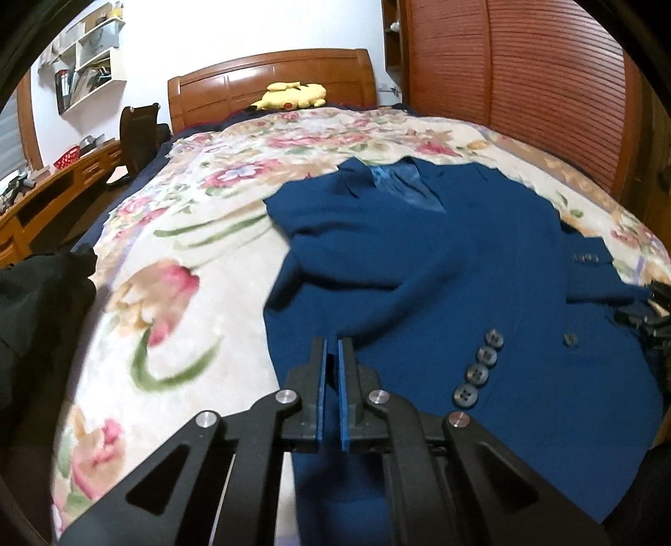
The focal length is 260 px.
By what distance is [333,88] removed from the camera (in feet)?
4.79

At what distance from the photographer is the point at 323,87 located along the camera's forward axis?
143.8 centimetres

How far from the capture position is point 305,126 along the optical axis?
1132mm

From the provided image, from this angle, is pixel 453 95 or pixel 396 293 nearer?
pixel 396 293

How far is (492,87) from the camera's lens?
29.01 inches

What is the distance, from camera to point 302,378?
0.08m

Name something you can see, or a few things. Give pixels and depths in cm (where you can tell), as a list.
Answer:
- yellow plush toy (294,95): 127.0 cm
- chair (139,130): 81.2 cm
- floral bed cover (176,261): 30.3 cm
- black garment (38,303)
- navy suit jacket (440,273): 20.8 cm
- wooden headboard (269,76): 131.2 cm

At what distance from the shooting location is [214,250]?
31.3 centimetres

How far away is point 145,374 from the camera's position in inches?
6.88

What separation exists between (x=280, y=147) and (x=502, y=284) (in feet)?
2.59

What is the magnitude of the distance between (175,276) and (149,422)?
18.8 centimetres

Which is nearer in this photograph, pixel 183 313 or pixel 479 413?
pixel 479 413

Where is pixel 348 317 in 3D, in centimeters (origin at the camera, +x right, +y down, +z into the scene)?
(1.2, 3.0, 20.1)

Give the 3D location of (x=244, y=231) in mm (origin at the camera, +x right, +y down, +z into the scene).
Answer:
(-125, -68, 345)

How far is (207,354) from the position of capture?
194 millimetres

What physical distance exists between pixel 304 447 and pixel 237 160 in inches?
31.36

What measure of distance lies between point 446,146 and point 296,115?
985mm

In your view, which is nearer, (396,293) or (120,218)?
(396,293)
